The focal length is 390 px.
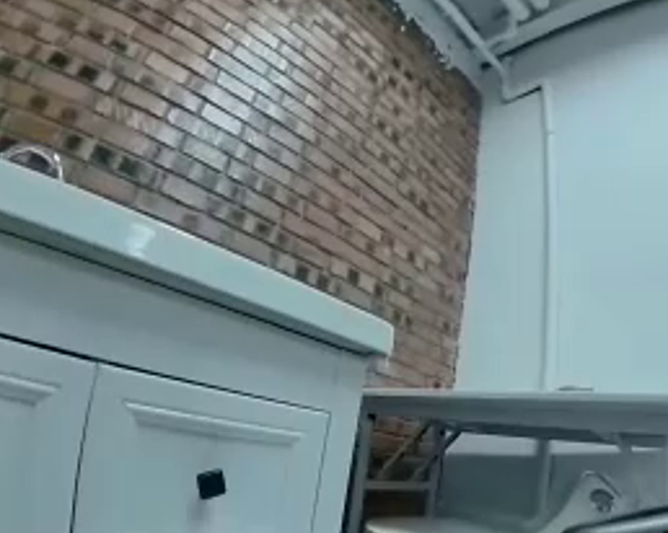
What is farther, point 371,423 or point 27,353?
point 371,423

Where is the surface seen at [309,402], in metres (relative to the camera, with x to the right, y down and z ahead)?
(-0.035, 0.174, 0.487)

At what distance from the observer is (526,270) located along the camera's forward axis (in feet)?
4.311

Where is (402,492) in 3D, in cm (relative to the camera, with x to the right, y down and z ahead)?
(19.0, 65.0, 98.4)

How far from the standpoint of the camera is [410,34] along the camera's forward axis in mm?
1687

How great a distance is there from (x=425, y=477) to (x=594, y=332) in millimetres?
699

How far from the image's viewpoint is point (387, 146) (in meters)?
1.406

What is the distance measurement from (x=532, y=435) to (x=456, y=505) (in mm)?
404

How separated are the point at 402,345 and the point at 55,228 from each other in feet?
3.386

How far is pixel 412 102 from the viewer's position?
1563 millimetres

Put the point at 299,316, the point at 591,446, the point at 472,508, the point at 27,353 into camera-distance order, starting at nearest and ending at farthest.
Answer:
the point at 27,353 < the point at 299,316 < the point at 591,446 < the point at 472,508

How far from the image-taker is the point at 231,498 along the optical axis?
0.398 m

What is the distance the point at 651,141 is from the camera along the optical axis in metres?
1.173

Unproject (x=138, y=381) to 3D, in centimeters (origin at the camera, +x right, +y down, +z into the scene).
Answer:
(-20.5, 10.9, 37.8)

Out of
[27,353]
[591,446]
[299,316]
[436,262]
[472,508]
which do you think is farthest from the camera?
[436,262]

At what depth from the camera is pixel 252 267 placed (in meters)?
0.454

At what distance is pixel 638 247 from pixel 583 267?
188 millimetres

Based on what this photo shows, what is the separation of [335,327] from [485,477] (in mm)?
877

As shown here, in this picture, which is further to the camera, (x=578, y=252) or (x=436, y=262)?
(x=436, y=262)

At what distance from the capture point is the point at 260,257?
99.3cm

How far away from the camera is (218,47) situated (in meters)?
1.080

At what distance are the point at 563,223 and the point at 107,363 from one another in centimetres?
141.0

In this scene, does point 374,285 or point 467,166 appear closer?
point 374,285
